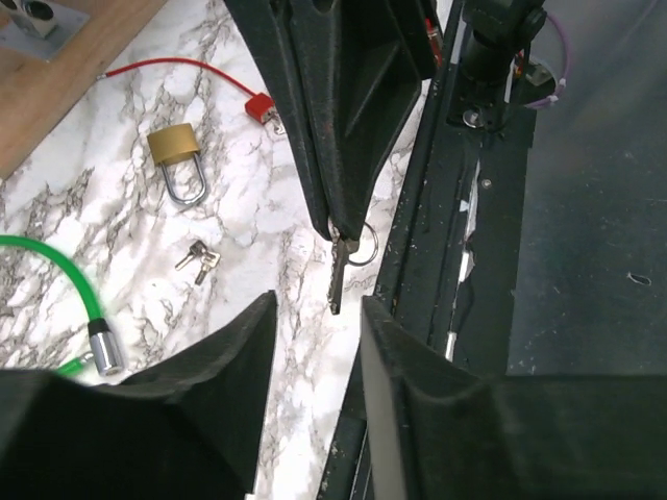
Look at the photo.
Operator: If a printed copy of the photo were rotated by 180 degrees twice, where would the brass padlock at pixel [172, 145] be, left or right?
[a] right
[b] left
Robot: b
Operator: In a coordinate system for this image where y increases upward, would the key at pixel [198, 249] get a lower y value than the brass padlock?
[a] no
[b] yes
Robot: b
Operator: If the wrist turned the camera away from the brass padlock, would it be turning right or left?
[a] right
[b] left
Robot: a
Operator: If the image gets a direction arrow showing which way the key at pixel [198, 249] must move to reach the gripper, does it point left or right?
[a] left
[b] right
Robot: b
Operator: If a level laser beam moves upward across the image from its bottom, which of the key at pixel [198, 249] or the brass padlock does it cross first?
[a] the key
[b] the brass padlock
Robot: a
